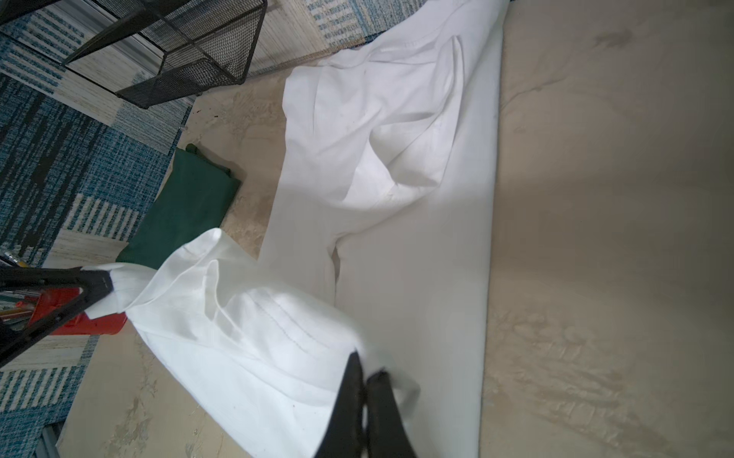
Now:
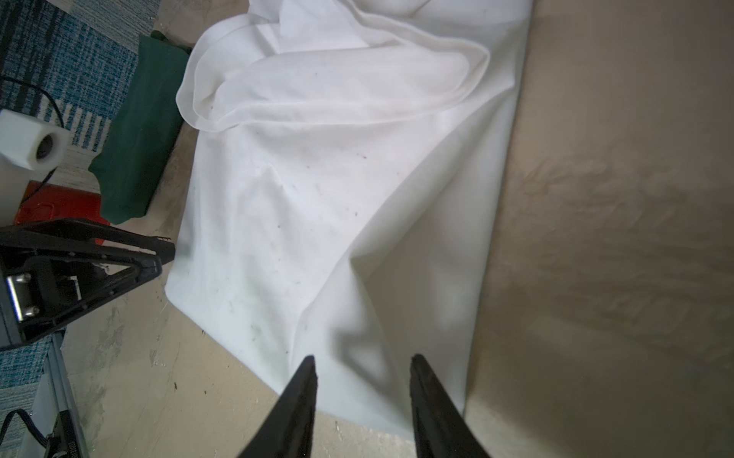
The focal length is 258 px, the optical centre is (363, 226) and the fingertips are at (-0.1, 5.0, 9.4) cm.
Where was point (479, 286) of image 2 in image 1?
[480, 395]
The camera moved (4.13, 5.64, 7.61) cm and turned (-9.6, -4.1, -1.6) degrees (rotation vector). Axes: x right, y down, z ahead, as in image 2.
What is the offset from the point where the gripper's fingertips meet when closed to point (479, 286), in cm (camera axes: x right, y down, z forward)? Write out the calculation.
Same point in image 1: (480, 395)
Lens distortion: small, but non-square pixels can throw off triangulation
Estimated depth ≈ 11.8 cm
Right of the camera = (x − centre x) × depth ÷ focal length = (479 − 363) × 11.8 ÷ 258 = 5.3 cm
Down from the camera = (y − centre y) × depth ÷ focal length = (286 − 226) × 11.8 ÷ 258 = 2.7 cm
From the fingertips = (right, down, depth) − fingertips = (5.3, 2.7, 11.8) − (-0.1, 5.0, 9.4) = (5.4, -2.3, 2.4) cm
Between the fingers? no
